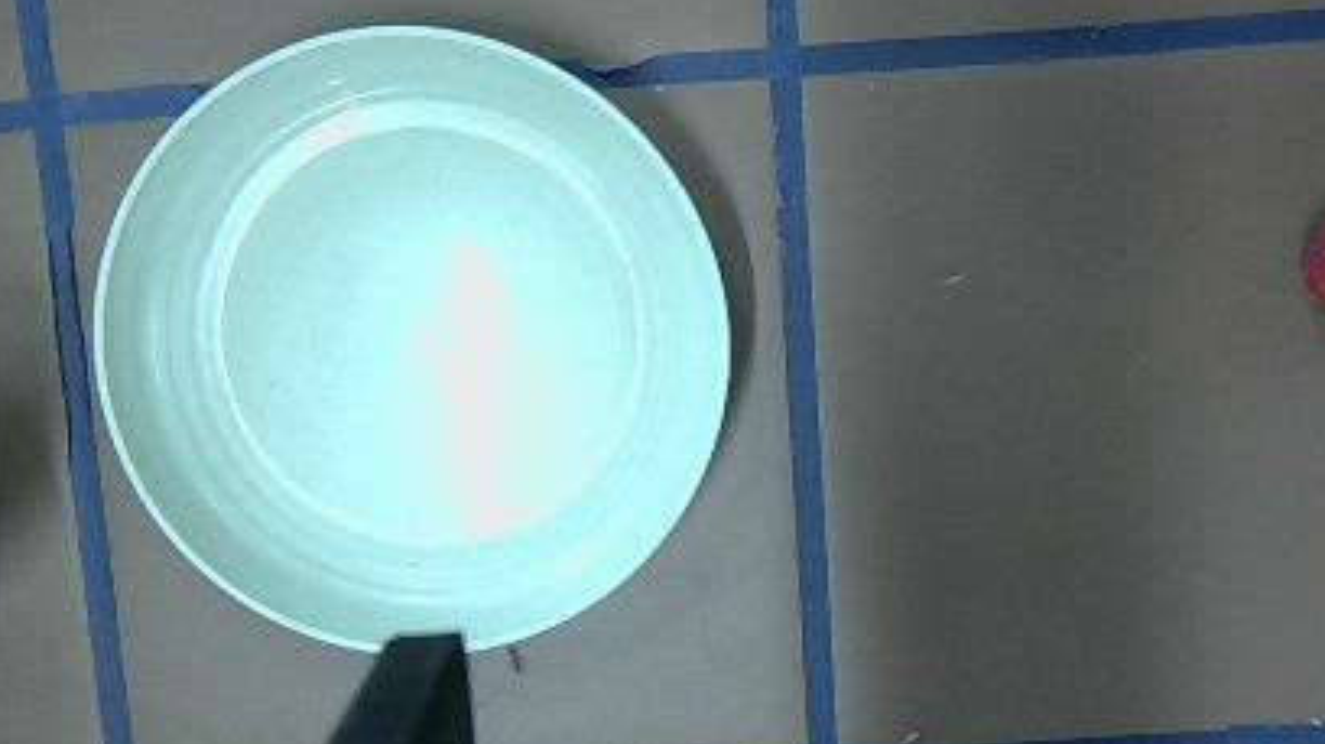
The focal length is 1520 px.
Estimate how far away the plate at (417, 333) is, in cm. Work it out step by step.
Actual span ~ 19.5 cm
Edge pixels: (95, 337), (725, 337)
Span in pixels = 725 - 95 = 630 px
Distance = focal length * actual span / span in pixels = 1520 * 19.5 / 630 = 47.0 cm
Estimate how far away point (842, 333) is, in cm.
49.4
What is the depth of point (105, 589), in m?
0.51
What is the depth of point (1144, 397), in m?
0.50
